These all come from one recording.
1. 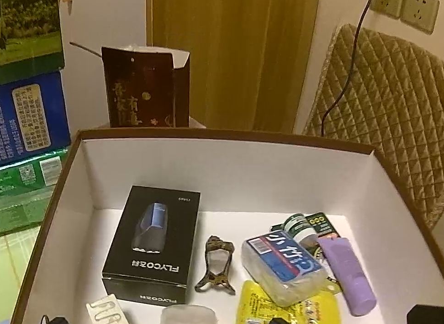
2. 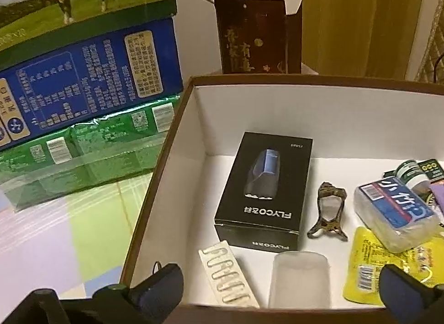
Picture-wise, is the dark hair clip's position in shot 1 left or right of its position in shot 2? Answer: Left.
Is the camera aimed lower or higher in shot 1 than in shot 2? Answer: Higher.
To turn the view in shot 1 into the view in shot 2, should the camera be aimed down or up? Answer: Down.
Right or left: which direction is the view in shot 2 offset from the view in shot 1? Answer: Left.
